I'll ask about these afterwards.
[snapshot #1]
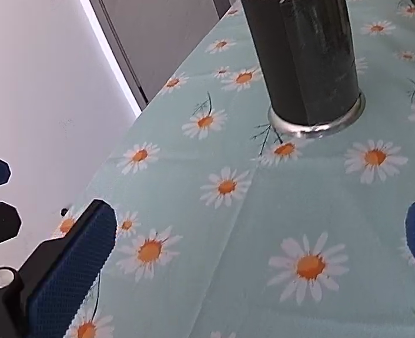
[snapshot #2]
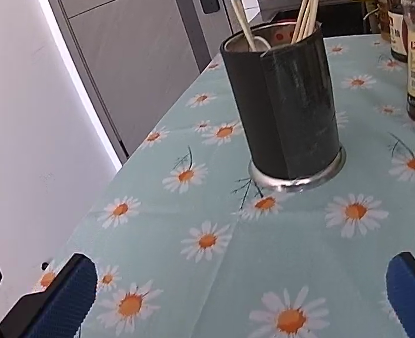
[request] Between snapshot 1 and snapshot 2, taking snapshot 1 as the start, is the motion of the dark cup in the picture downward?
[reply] yes
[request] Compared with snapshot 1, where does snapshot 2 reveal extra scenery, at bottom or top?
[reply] top
